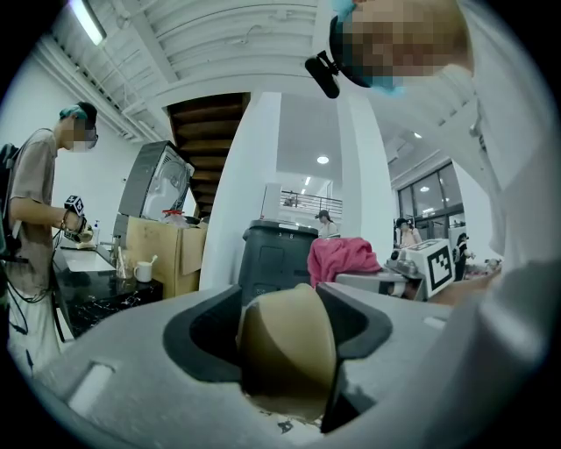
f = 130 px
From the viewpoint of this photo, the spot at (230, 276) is 1073 millimetres away.
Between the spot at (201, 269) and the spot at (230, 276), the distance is 359 millimetres.
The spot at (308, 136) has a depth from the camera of 4310 millimetres.
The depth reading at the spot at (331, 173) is 5844 millimetres.
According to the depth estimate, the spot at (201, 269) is 768 millimetres from the camera.
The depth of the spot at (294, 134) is 4320 millimetres.
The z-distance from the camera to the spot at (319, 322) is 77 millimetres.
